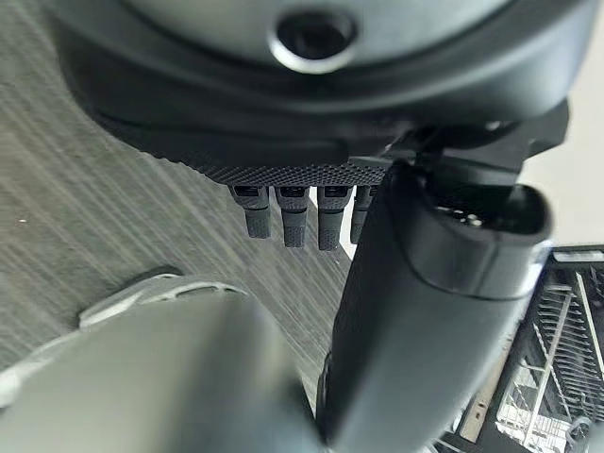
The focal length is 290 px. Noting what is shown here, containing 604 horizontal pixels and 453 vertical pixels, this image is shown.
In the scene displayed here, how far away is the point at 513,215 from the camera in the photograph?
0.055m

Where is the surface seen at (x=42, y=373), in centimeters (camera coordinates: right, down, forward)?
(-10.7, 5.3, 11.0)

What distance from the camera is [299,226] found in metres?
0.182

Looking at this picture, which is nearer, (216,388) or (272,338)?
(216,388)

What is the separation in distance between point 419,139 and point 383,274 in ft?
0.089

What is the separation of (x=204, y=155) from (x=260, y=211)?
0.324 ft

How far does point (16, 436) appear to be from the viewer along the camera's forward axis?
0.282 feet

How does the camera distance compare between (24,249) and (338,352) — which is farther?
(24,249)

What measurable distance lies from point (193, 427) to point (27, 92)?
625 millimetres

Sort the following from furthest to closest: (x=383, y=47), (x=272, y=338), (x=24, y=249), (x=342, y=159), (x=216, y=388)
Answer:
1. (x=24, y=249)
2. (x=272, y=338)
3. (x=216, y=388)
4. (x=342, y=159)
5. (x=383, y=47)

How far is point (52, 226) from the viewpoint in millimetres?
464

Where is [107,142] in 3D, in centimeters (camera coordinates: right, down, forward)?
(-36.5, -16.7, 49.9)

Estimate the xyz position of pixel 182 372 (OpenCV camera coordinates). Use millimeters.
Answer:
(-41, 41, 89)

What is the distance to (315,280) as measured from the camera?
29.99 inches

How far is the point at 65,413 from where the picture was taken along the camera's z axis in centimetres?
8.5

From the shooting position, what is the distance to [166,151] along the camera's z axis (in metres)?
0.063

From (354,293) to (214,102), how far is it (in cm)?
4.7

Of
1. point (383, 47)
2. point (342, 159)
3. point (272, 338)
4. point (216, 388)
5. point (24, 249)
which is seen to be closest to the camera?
point (383, 47)

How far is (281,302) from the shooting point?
2.312ft

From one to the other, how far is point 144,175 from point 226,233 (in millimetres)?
185

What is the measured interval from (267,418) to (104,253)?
552 mm

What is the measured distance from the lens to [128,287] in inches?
20.45

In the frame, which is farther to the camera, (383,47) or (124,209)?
(124,209)
